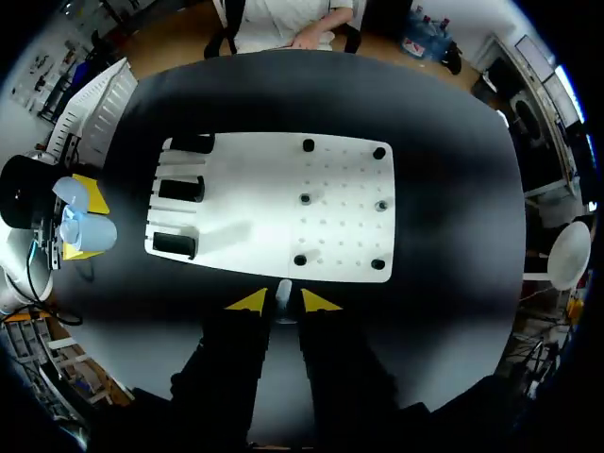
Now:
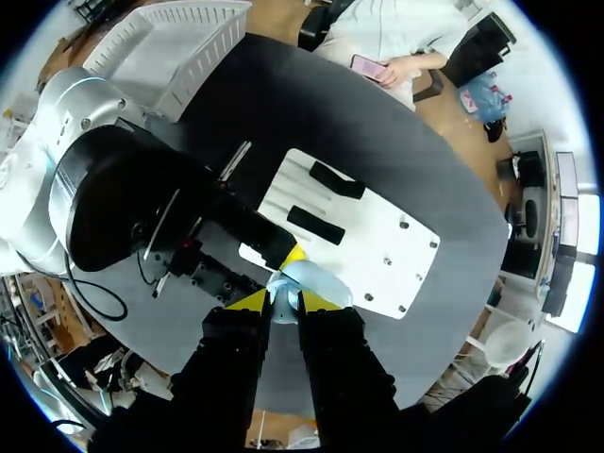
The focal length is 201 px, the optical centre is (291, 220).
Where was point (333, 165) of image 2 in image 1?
[204, 133]
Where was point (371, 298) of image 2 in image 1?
[304, 260]
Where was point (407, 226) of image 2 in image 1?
[312, 145]
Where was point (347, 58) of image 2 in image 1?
hidden
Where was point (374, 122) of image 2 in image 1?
[240, 79]
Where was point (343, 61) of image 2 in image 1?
hidden
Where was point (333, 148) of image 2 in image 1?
[202, 120]
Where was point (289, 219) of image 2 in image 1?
[159, 195]
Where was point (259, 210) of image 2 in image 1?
[150, 202]
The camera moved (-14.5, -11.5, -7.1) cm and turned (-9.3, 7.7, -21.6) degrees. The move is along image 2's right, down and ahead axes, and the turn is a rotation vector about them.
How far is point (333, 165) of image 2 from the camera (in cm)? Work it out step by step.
In image 1: (204, 133)
Lens distortion: too large to triangulate
Estimated depth ~ 26.5 cm
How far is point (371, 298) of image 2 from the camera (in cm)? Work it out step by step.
In image 1: (304, 260)
Lens distortion: too large to triangulate
Estimated depth ~ 26.8 cm
